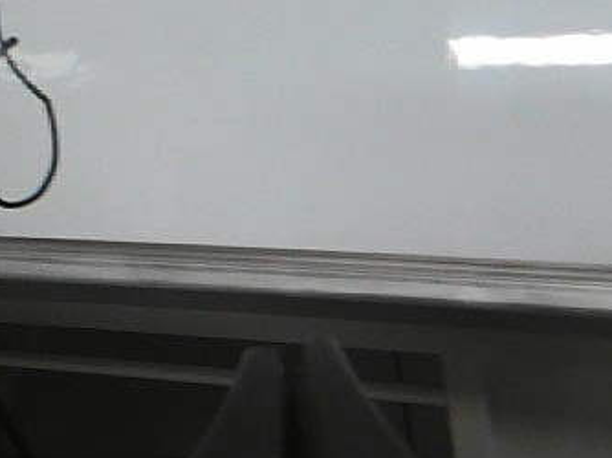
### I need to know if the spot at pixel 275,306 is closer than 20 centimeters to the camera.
no

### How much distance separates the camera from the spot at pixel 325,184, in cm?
From the viewpoint of this photo, the spot at pixel 325,184 is 36.6 centimeters away.

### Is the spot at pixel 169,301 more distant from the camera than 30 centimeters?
yes

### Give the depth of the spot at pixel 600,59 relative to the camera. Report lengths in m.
The spot at pixel 600,59 sits 0.327 meters from the camera.

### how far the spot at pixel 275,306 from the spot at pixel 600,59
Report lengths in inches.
Measured point to point, the spot at pixel 275,306 and the spot at pixel 600,59 are 6.4 inches apart.

